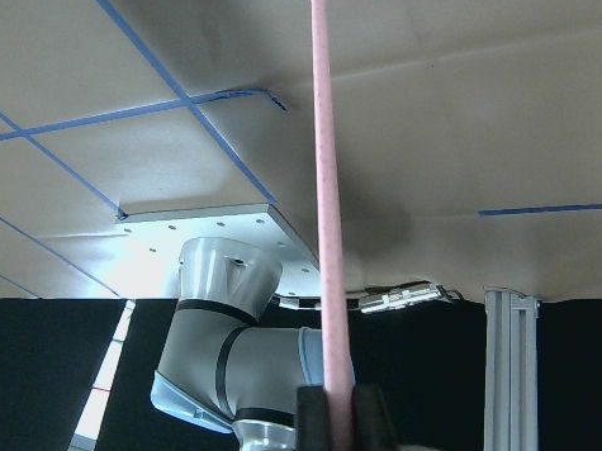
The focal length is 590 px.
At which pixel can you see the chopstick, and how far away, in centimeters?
(326, 161), 18.5 centimeters

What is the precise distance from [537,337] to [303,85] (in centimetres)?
54.2

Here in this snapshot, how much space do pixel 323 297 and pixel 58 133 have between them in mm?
589

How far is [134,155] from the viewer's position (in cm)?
67.9

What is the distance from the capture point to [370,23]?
1.466 ft

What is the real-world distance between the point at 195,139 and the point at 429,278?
0.388 m

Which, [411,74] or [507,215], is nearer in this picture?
[411,74]

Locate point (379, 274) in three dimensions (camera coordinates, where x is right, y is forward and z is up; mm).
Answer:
(112, 840, -70)

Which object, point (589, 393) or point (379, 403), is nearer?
point (379, 403)

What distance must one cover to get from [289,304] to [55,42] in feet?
1.819

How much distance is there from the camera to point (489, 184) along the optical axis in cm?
60.3

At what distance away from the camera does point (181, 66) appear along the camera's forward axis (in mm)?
529

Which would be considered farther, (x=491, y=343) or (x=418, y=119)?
(x=491, y=343)

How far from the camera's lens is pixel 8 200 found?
85.4cm

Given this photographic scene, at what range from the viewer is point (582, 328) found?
0.857m

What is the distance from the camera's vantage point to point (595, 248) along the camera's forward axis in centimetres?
67.4

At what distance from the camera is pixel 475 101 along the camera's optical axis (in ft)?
1.644

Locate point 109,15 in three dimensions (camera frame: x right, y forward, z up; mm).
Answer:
(-162, 490, 178)
